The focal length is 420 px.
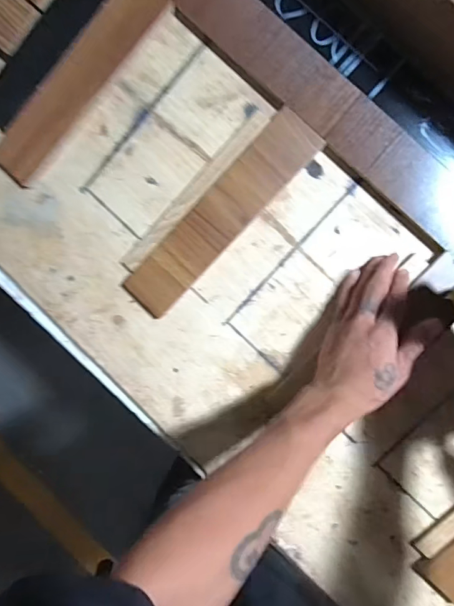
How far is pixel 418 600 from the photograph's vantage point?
1.647 ft

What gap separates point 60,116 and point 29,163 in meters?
0.069

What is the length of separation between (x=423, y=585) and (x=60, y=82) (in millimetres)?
723

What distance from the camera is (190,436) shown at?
0.520 meters

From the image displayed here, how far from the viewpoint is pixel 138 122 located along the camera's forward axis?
49.0 cm

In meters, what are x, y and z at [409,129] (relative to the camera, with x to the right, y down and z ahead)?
(0.190, -0.181, 0.438)

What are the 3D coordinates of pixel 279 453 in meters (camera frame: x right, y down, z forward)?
(0.043, 0.126, 0.356)

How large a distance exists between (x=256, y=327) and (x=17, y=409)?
3.956ft

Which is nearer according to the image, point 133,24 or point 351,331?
point 351,331

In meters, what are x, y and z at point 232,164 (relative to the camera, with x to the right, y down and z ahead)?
(0.006, -0.156, 0.470)

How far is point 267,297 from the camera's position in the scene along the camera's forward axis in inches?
19.27

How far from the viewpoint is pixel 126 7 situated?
0.469 meters

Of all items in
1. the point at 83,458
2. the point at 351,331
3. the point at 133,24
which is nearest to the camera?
the point at 351,331

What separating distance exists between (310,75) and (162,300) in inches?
11.56

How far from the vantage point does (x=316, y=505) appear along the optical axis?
1.654ft

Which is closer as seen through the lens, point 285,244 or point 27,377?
point 285,244

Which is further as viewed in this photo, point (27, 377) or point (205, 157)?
point (27, 377)

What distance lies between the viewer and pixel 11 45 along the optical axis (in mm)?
481

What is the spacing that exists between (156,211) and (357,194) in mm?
230

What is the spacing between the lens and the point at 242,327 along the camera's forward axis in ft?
1.627

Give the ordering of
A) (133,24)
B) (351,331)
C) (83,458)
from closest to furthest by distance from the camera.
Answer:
(351,331) → (133,24) → (83,458)

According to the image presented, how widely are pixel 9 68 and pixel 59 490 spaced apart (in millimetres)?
1293

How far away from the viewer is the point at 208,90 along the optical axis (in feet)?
1.567
